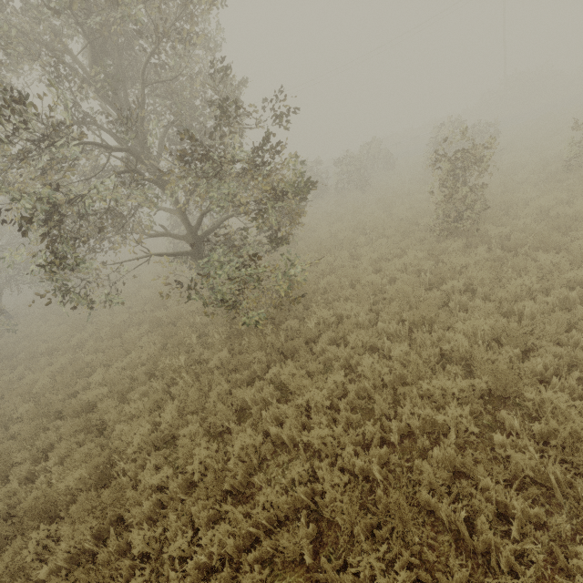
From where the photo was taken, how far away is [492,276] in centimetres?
679

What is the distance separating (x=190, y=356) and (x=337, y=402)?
4.56m

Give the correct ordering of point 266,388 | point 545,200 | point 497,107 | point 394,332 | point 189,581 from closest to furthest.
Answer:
1. point 189,581
2. point 266,388
3. point 394,332
4. point 545,200
5. point 497,107

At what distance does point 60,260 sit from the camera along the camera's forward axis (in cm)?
591

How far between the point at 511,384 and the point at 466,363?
0.98 m

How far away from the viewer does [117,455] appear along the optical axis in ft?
19.0

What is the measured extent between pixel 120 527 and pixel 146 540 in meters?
0.91

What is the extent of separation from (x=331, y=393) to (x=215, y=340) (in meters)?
4.06

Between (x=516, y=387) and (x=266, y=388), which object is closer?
(x=516, y=387)

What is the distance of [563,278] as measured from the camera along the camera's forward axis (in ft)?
21.1

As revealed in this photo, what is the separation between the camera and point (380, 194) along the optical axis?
58.0 ft

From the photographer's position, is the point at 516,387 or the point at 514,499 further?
the point at 516,387

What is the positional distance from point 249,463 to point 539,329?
221 inches

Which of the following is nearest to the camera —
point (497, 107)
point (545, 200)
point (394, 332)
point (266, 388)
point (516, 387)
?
point (516, 387)

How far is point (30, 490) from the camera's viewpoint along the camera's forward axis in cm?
596

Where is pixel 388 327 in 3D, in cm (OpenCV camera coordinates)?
(225, 83, 675)

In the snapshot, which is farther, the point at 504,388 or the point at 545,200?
the point at 545,200

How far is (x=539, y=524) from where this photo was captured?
3.28m

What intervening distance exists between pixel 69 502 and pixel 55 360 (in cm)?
826

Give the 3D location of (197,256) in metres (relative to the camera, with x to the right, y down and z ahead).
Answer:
(-3.14, -1.17, 9.70)

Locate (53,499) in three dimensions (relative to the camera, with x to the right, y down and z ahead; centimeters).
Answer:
(-438, 383, 536)

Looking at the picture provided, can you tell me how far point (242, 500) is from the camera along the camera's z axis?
4598 mm

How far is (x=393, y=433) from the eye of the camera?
14.8ft
